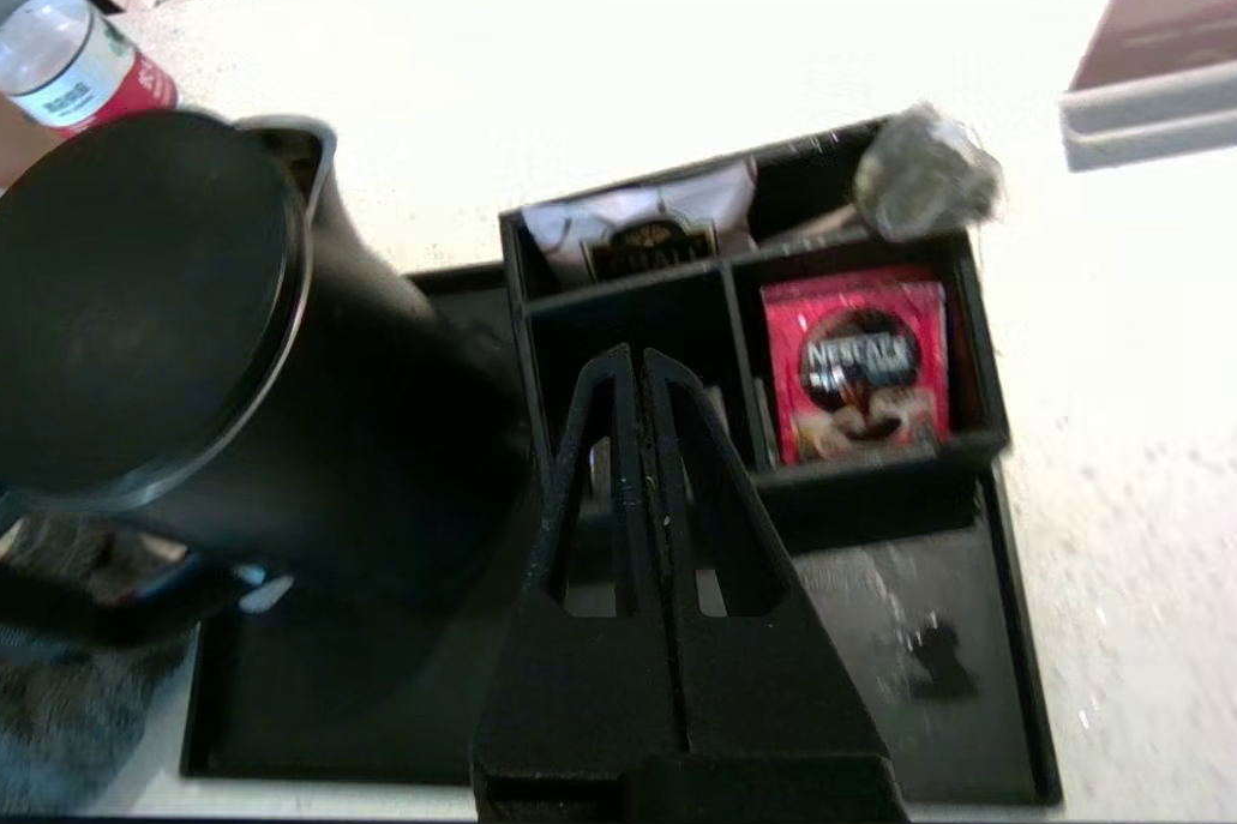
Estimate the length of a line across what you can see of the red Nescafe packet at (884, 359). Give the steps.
Actual size ≈ 6.4 cm
Endpoints: (773, 373), (946, 352)
Size in pixels = sqrt((946 - 773)^2 + (373 - 352)^2) = 174 px
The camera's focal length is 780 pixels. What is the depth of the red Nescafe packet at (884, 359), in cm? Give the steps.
Depth = focal length * actual size / size in pixels = 780 * 6.4 / 174 = 28.7 cm
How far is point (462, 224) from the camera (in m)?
0.426
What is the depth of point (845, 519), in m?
0.330
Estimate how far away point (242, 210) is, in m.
0.217
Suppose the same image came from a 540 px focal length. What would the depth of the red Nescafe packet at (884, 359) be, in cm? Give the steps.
Depth = focal length * actual size / size in pixels = 540 * 6.4 / 174 = 19.9 cm
